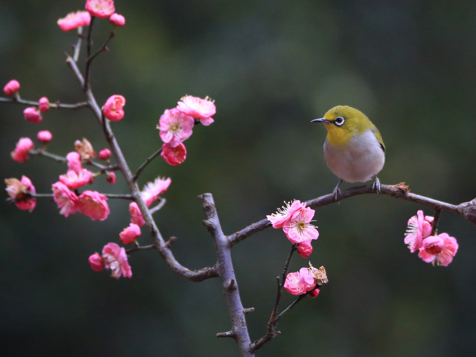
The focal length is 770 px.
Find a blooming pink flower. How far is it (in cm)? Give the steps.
Location: (439, 250)
Edges: (418, 254), (458, 244)
Apparent size = sqrt((458 - 418)^2 + (254 - 244)^2) = 41 px
Actual size: about 2.6 cm
Distance = focal length * actual size / apparent size = 770 * 2.6 / 41 = 48.8 cm
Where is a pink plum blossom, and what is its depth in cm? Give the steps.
Location: (417, 230)
Edges: (409, 250), (422, 210)
Apparent size = sqrt((422 - 409)^2 + (250 - 210)^2) = 42 px
Actual size: about 2.6 cm
Distance = focal length * actual size / apparent size = 770 * 2.6 / 42 = 47.7 cm
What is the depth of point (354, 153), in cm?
65.2
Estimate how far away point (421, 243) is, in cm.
47.5
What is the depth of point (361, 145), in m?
0.66
